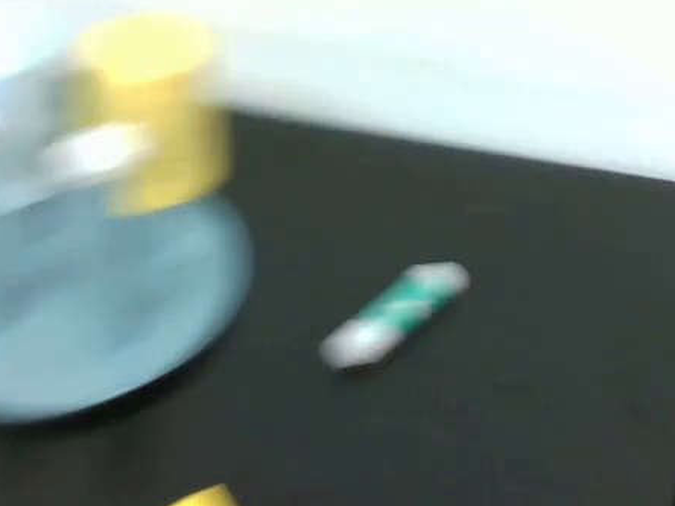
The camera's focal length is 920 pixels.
From where the camera stands, is the spot at pixel (522, 0) or the cup at (154, 114) closer? -> cup at (154, 114)
Estimate, in the real 3D scene, the distance from the stand at (66, 319) to the cup at (154, 114). Give it in inches. -> 5.2
Which sits closer to the camera, the spot at pixel (169, 139) or the spot at pixel (458, 286), in this frame? -> spot at pixel (169, 139)
i need the depth for the stand at (66, 319)
Give it in inches. -> 20.3
I need the actual distance from the spot at pixel (458, 286) to the spot at pixel (169, 139), not the on-screen one. Give it in inches. -> 7.9
Next, the distance between the spot at pixel (522, 0) and the spot at pixel (78, 303). Give it in inches. -> 12.9
Report the point-to-point distance between the spot at pixel (43, 304) and the spot at pixel (611, 452). Give it in inches. -> 12.7
distance from camera to the spot at pixel (43, 304) in inches? -> 20.5
